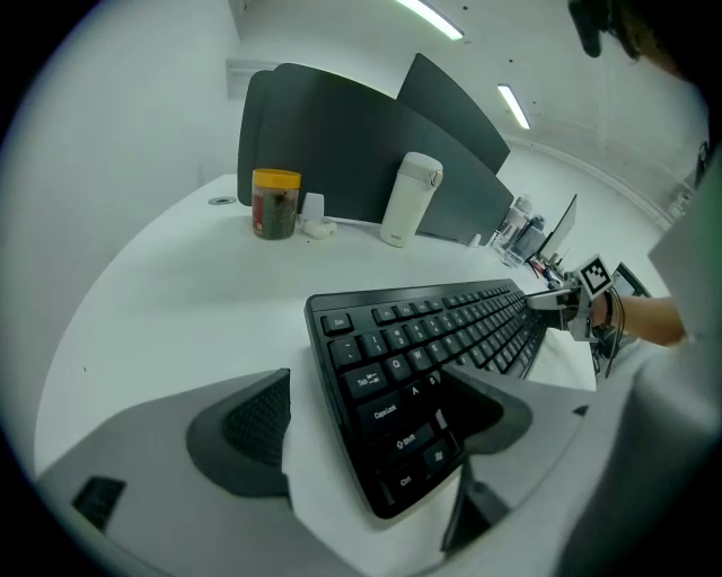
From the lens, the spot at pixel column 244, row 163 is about 7.7 in away.
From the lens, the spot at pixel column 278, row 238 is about 8.9 in away.
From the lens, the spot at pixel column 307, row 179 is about 9.8 in away.
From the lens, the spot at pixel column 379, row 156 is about 10.3 in away.
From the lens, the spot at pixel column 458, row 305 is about 4.7 in away.
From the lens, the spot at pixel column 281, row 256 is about 8.0 in away.
